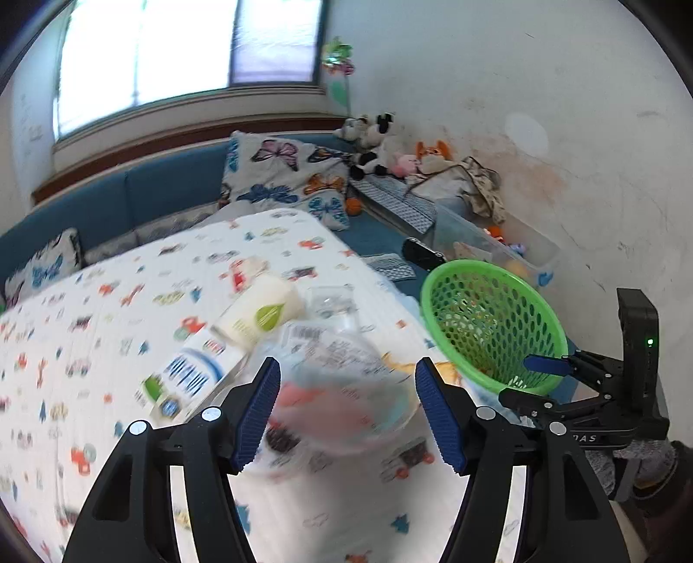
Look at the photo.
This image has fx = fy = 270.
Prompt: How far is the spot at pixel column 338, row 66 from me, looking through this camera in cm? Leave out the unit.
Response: 103.1

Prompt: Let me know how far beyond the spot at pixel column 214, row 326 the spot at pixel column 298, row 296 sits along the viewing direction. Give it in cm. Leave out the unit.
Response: 3.6

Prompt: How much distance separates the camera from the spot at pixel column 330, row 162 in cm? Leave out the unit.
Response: 114.3

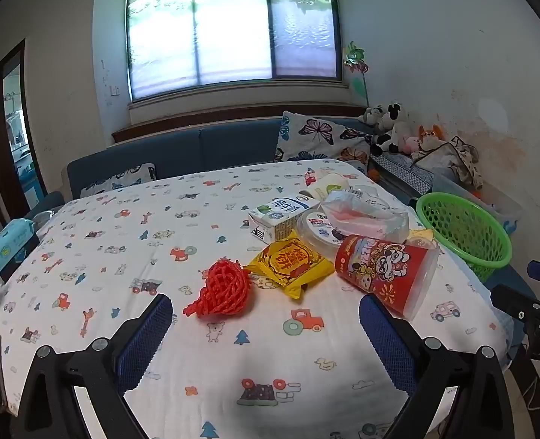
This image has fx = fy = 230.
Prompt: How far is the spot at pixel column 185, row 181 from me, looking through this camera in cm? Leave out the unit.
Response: 62.0

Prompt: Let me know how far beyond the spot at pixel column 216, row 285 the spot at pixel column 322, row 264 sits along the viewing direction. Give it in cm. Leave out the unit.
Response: 6.5

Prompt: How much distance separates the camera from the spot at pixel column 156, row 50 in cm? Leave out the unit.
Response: 152.5

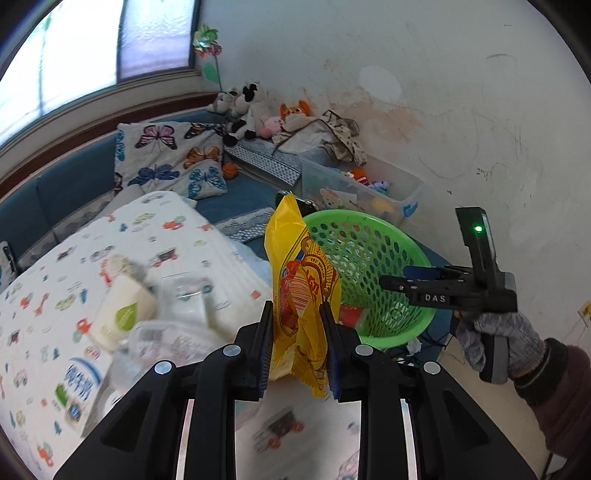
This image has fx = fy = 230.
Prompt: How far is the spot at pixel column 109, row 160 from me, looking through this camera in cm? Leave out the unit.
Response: 75.3

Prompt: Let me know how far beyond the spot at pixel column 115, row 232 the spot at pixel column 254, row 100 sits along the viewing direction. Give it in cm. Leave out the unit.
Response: 66.7

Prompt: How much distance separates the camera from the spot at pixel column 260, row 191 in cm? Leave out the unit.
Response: 107.0

